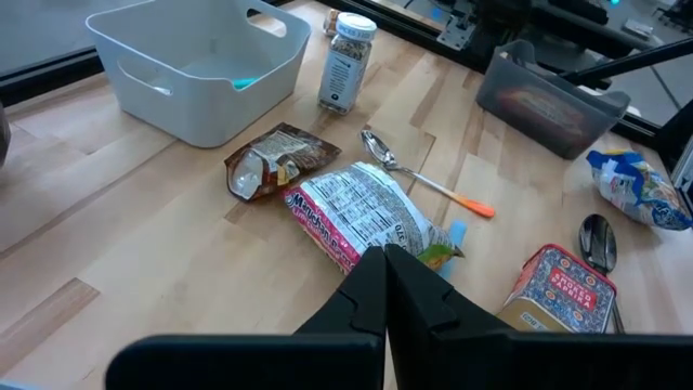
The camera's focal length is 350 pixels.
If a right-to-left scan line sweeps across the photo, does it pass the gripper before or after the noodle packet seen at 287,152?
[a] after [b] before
[b]
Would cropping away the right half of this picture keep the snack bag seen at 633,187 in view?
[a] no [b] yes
[a]
